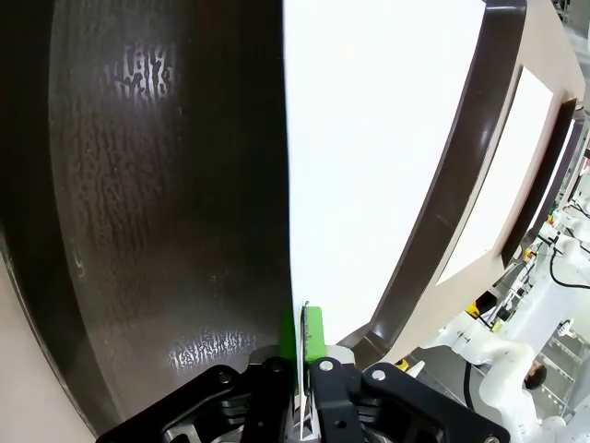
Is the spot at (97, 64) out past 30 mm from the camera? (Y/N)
Y
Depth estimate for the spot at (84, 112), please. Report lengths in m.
Approximately 0.088 m.
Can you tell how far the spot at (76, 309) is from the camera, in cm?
That's 11.8 cm.
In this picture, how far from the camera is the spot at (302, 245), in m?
Depth: 0.186 m.
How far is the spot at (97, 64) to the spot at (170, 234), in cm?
roughly 7.4 cm
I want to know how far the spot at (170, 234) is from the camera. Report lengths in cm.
I'd say 13.2 cm.
